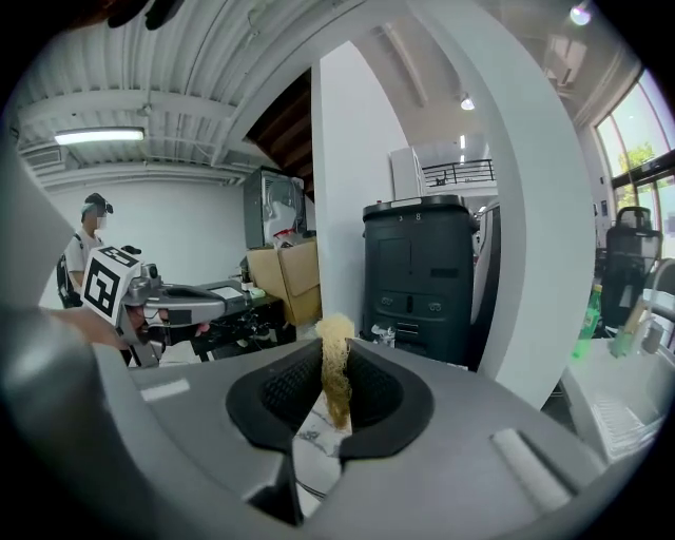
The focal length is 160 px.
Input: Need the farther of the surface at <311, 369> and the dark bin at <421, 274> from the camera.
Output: the dark bin at <421, 274>
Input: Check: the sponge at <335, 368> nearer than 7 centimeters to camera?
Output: no
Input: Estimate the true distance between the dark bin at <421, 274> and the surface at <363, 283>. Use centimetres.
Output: 54.0 centimeters
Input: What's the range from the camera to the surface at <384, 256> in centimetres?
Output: 76.9 centimeters
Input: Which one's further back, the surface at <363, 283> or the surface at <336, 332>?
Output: the surface at <363, 283>
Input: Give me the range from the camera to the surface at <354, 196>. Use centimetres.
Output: 105.6 centimeters
